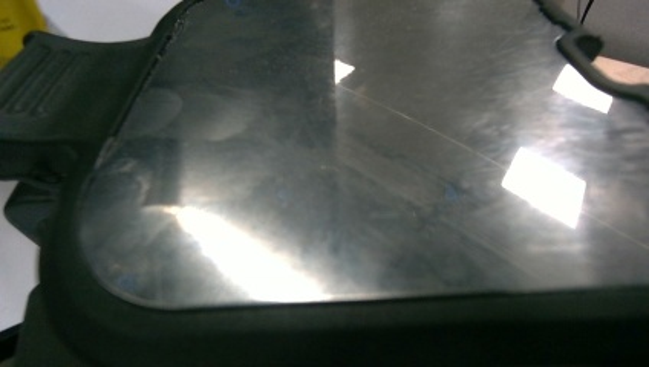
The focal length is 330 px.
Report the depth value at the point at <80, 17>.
About 34.7 centimeters.

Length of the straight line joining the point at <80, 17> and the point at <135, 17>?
About 6.2 centimeters.

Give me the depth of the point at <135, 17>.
About 34.1 centimeters.

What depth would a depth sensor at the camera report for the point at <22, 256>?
About 17.8 centimeters.

